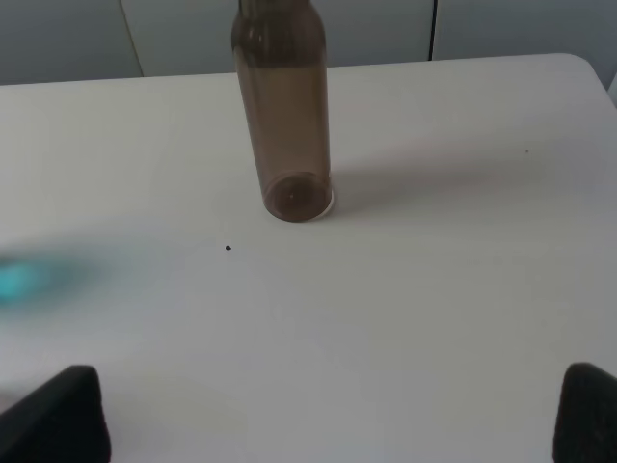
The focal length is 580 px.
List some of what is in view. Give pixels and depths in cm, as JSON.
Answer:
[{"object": "teal glow", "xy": [24, 280], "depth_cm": 47.8}, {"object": "bottle", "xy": [281, 116], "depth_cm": 40.5}]

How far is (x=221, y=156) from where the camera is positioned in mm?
559

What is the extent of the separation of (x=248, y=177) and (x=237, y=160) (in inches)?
1.08

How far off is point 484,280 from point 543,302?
0.141 ft

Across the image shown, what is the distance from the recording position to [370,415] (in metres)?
0.376

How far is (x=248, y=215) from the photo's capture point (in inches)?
19.89

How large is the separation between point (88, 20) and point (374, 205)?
499 mm

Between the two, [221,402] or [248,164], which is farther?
[248,164]

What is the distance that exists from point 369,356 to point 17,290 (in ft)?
0.940

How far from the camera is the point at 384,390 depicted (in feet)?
1.269

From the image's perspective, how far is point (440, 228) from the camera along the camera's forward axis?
47.6 cm

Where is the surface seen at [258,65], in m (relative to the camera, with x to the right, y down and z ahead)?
(-0.031, -0.110, 0.377)

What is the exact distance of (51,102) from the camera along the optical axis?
64.4cm

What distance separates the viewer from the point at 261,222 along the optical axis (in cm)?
49.7

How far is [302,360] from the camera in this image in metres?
0.407

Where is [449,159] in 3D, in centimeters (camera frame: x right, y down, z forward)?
(13.0, -6.9, 52.9)

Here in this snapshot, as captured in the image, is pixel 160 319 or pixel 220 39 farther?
pixel 220 39

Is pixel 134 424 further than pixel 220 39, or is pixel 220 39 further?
pixel 220 39
